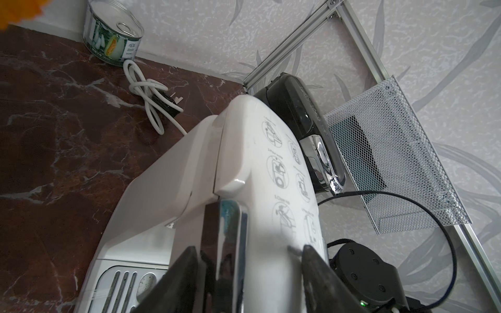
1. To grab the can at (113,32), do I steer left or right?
left
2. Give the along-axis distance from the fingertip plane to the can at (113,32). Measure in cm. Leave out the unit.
26.3
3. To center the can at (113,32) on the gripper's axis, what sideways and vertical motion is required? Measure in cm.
left: 21.1, then up: 12.5
